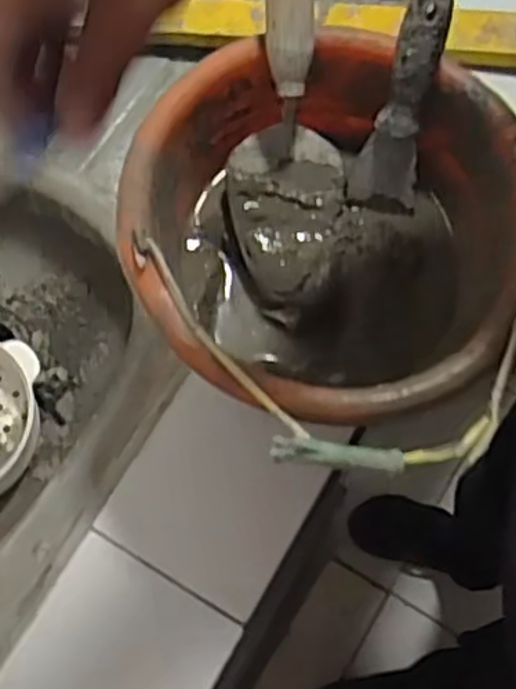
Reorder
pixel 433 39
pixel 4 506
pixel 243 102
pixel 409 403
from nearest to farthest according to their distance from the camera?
pixel 409 403
pixel 433 39
pixel 243 102
pixel 4 506

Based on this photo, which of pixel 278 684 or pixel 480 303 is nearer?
pixel 480 303

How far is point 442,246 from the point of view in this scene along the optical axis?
0.651 metres

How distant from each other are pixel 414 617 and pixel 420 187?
0.873 metres

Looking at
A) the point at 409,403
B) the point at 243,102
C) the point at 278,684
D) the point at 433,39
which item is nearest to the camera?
the point at 409,403

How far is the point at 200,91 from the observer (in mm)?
592

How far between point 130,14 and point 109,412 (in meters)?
0.496

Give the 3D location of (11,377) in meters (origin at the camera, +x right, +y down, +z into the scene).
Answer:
(-0.255, 0.034, 0.853)

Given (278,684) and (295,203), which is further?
(278,684)

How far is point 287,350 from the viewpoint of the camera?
0.630 meters

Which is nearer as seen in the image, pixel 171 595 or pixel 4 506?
pixel 171 595

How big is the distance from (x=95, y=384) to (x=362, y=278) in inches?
13.79

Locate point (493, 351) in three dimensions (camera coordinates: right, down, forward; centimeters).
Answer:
(14.4, 0.4, 52.0)

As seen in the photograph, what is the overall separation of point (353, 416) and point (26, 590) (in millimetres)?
339

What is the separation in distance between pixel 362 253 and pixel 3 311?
1.443 ft

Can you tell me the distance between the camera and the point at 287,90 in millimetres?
589

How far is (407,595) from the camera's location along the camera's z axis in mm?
1346

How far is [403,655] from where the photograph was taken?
1.313 m

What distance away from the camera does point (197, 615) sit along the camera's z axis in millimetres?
646

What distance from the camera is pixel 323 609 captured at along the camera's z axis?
1348 millimetres

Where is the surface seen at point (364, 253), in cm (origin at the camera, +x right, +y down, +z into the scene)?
(8.0, -6.8, 62.9)

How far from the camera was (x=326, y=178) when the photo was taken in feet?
2.097

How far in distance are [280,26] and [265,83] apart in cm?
6.3
